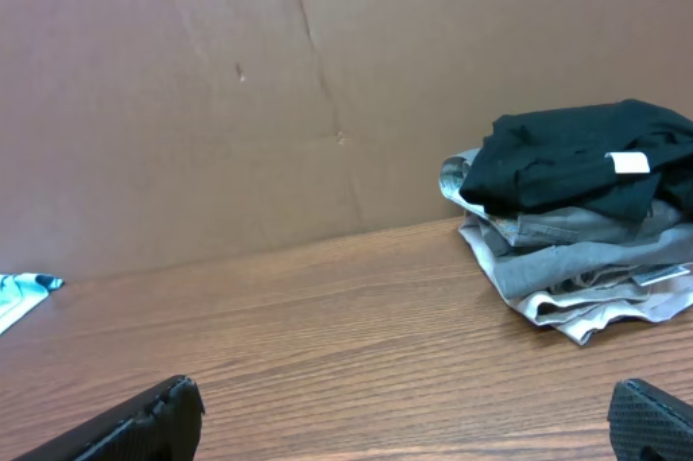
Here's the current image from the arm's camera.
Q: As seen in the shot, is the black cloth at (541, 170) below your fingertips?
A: Nope
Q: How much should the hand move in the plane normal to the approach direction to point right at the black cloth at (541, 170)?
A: 114 mm right, then 28 mm down
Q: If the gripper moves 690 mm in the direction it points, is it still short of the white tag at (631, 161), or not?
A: Nope
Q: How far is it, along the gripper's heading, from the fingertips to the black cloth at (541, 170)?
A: 290 mm
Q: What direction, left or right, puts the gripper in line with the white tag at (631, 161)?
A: Right
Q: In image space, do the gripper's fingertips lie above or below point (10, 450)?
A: Above
